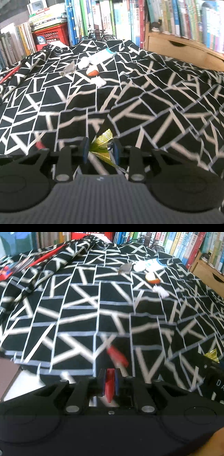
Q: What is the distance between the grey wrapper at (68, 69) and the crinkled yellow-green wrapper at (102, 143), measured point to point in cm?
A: 34.8 centimetres.
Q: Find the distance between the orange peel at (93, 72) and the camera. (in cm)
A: 37.7 centimetres.
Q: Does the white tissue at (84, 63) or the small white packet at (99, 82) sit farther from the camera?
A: The white tissue.
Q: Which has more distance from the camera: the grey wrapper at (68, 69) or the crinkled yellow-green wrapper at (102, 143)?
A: The grey wrapper.
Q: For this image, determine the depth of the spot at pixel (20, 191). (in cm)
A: 3.7 centimetres.
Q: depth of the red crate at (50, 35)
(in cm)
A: 52.9 centimetres.
